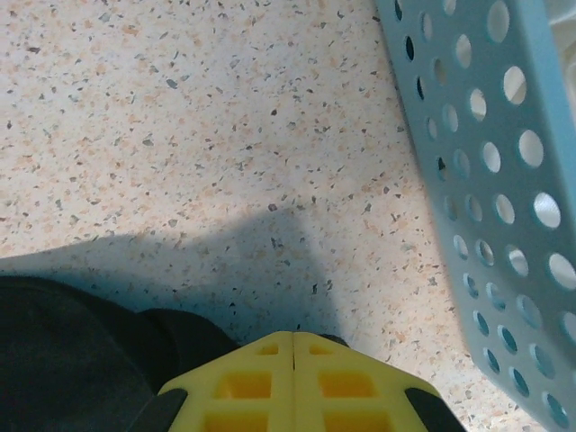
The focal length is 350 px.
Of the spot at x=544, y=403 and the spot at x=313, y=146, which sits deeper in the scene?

spot at x=313, y=146

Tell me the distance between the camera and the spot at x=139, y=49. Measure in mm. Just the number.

145

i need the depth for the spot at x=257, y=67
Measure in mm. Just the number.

147

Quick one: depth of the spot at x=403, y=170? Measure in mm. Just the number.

151

